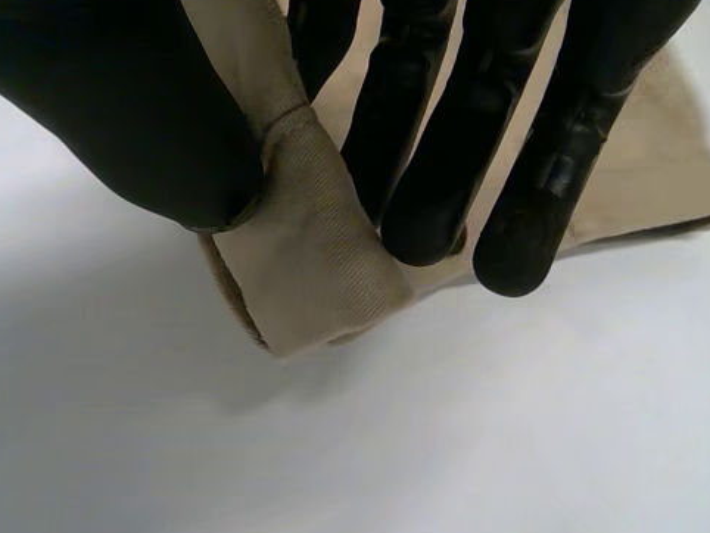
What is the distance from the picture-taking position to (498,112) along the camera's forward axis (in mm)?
126

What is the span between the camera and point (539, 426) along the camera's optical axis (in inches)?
9.72

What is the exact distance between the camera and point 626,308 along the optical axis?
30.5 centimetres

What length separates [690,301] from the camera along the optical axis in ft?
1.11

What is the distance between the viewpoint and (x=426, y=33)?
5.22 inches

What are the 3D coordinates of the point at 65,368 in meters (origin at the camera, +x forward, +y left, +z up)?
(0.160, 0.082, -0.029)

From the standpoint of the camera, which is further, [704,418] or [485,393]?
[704,418]

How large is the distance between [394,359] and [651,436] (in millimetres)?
152

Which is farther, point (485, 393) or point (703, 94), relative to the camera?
point (703, 94)

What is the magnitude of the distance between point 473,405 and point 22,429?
0.16 meters

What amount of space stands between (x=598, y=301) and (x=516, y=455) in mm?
102

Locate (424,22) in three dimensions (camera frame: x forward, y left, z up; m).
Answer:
(0.131, -0.016, 0.054)

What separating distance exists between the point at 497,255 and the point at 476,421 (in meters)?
0.13

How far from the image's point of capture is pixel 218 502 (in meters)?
0.17

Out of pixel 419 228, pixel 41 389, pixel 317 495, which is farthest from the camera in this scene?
pixel 317 495

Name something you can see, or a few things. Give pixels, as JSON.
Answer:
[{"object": "tan cloth", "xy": [311, 246]}]

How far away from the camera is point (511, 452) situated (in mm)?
234

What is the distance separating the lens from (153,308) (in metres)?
0.18
